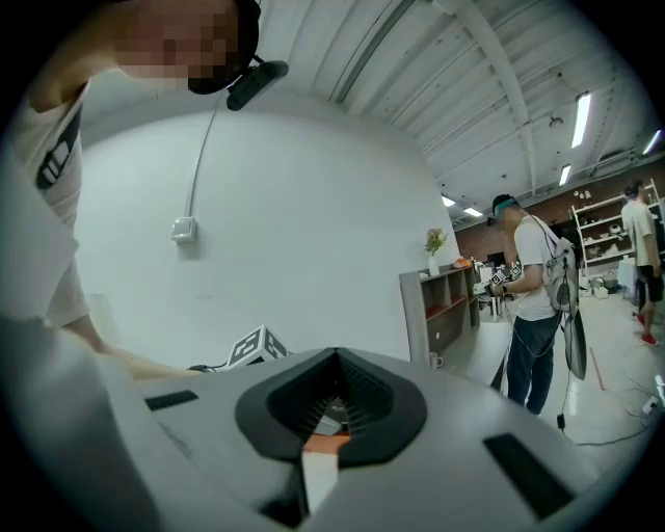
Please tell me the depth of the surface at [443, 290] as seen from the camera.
I'd say 92cm.
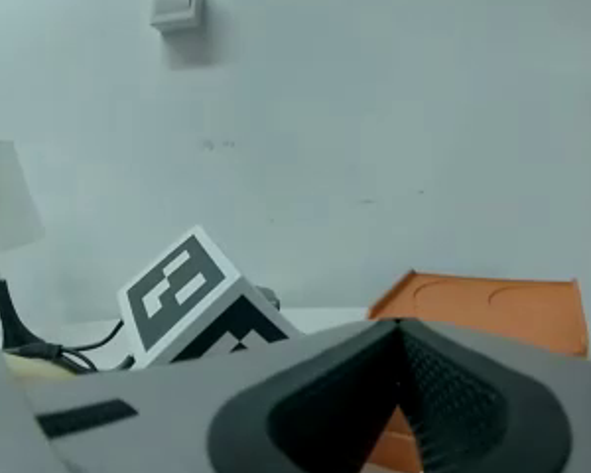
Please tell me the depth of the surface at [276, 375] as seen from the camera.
I'd say 8cm.
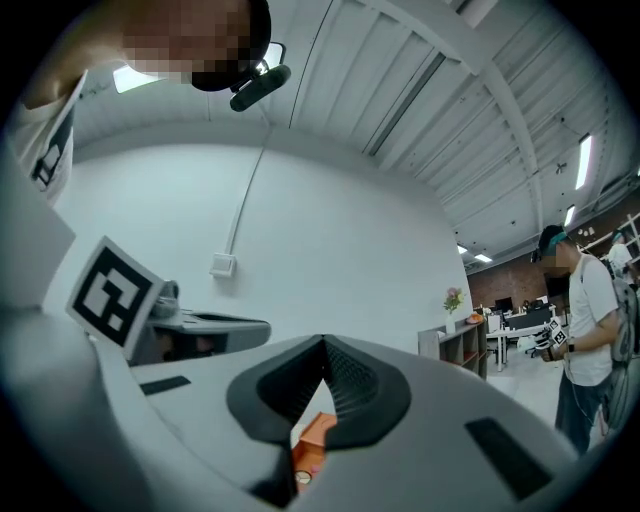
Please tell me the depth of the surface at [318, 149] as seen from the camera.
I'd say 104cm.
